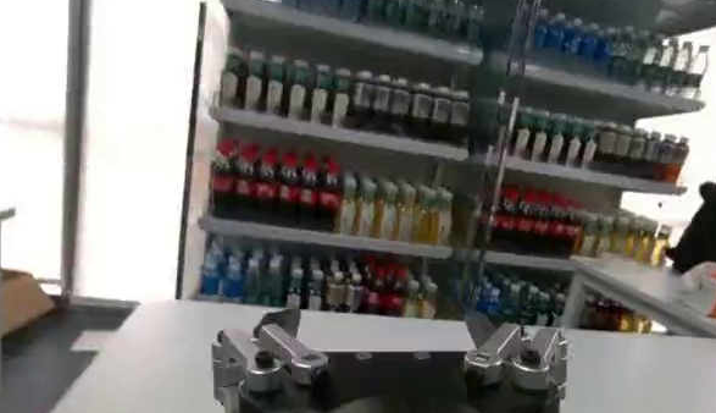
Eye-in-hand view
(1) Is the spot at pixel column 680, row 150 nearer the camera than the spot at pixel column 695, row 132, or is it the reverse? Answer in a sentence.
Solution: The spot at pixel column 680, row 150 is closest.
(2) Judge whether the spot at pixel column 592, row 372 lies more than 0.94 m away from the camera. Answer yes or no.
Solution: No
(3) what is distance of the spot at pixel column 56, row 380 to the camera
Answer in a sentence.
Solution: It's about 1.47 m away.
(4) Find the depth of the spot at pixel column 449, row 215. Answer in a sentence.
Solution: I'd estimate 1.47 m.
(5) How far off is the spot at pixel column 56, row 380 from the spot at pixel column 680, row 150? Tell me briefly.
Solution: Around 2.59 m.
(6) Give me the range from the camera to the spot at pixel column 519, row 205. Answer in a sentence.
Solution: Its depth is about 1.54 m.
